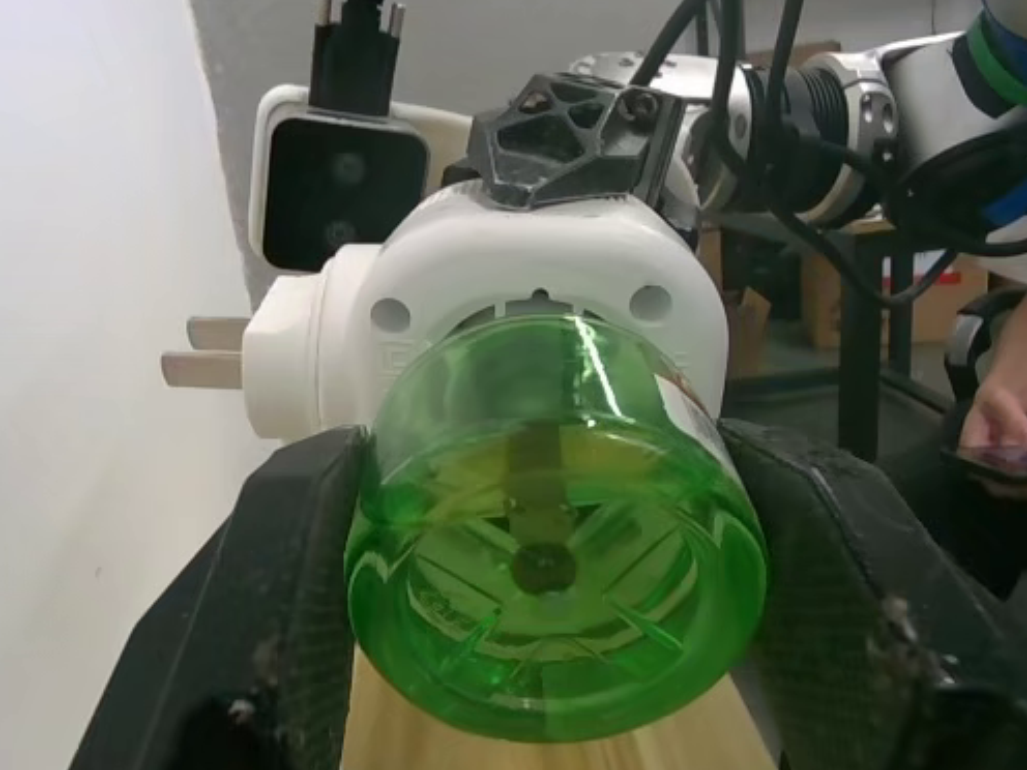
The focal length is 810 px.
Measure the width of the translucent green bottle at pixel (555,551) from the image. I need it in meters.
0.039

